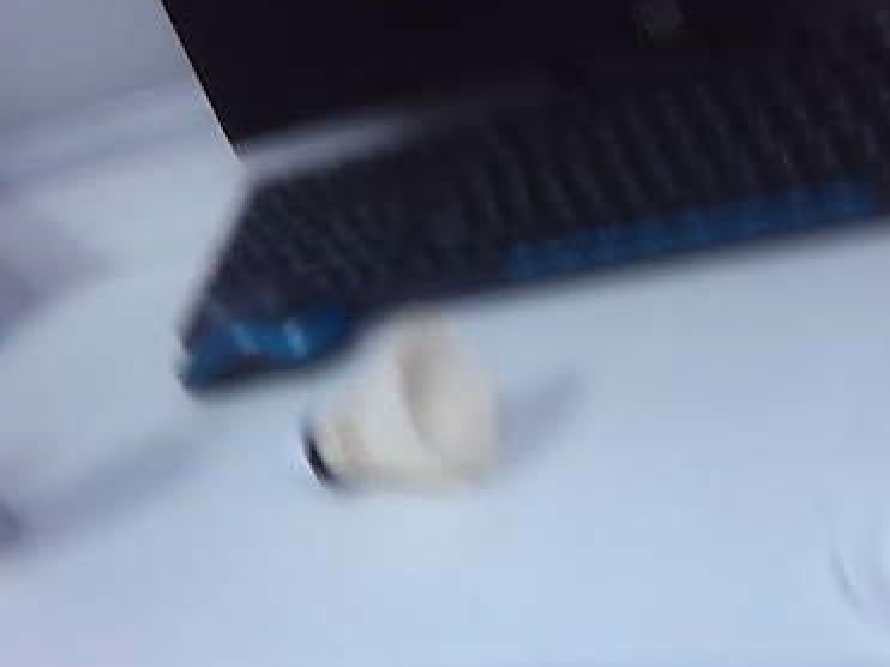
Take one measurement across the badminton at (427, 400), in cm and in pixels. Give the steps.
Physical size ≈ 6.3 cm
Opposite edges: (337, 400), (497, 400)
Apparent size = 497 - 337 = 160 px
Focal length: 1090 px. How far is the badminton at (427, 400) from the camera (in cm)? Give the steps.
Depth = focal length * physical size / apparent size = 1090 * 6.3 / 160 = 42.9 cm
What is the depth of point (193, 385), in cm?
55.9
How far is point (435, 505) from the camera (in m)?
0.415
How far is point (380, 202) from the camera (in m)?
0.615
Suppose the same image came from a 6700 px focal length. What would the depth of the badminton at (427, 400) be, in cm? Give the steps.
Depth = focal length * physical size / apparent size = 6700 * 6.3 / 160 = 263.8 cm
